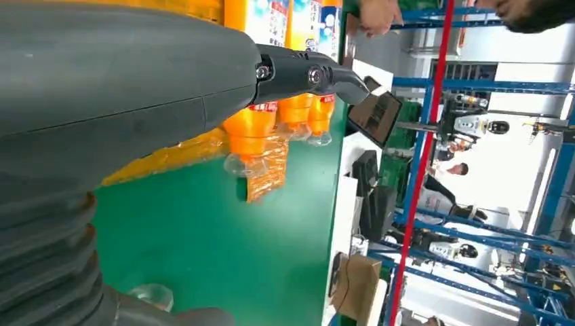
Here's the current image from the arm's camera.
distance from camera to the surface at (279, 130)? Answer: 52.3 centimeters
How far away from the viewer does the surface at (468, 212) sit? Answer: 247.6 centimeters
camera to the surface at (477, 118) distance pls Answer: 345.5 centimeters
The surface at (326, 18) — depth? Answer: 50.5 centimeters
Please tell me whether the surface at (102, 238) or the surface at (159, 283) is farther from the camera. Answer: the surface at (159, 283)
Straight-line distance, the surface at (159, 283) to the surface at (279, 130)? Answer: 30.2 centimeters
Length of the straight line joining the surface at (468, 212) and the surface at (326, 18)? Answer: 253.7 centimeters
